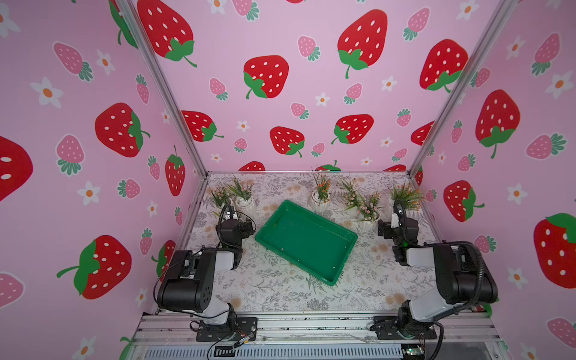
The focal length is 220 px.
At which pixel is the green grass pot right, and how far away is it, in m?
(408, 196), 0.962 m
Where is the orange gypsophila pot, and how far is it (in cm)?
(320, 197), 104.3 cm
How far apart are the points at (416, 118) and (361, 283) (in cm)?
79.1
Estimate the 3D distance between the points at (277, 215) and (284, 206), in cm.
6.2
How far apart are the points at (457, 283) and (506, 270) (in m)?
0.417
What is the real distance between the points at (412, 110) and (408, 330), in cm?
88.3
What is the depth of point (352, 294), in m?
0.834
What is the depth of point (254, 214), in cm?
105.2
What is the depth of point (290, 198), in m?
1.128
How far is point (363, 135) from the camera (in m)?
1.095
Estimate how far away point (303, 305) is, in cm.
80.4
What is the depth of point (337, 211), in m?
1.068
